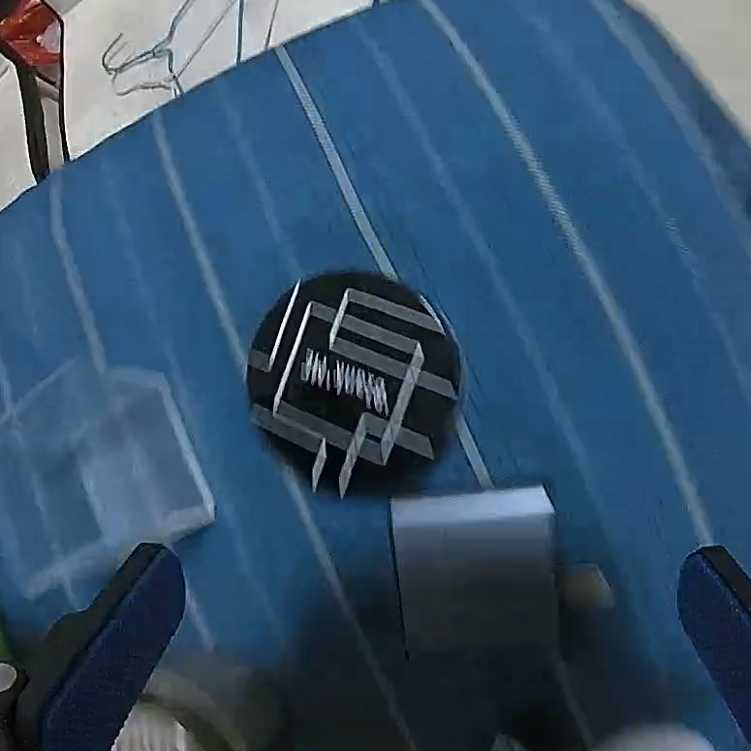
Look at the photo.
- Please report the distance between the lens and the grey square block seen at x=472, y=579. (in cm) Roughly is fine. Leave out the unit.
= 18
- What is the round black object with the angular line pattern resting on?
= The blue striped surface
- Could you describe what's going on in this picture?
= A camera looks down between two dark blue gripper fingers at a blue striped surface. Several objects rest on it, including a clear box-like item, a round black piece with an angular pale pattern, and a grey block. Some wires and a bit of red can be seen beyond the edge at the top left.
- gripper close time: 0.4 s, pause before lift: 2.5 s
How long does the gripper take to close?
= The gripper takes 0.4 s to close.
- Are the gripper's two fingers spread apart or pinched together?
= They are spread wide apart.
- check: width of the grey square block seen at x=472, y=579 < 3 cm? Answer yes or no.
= No.
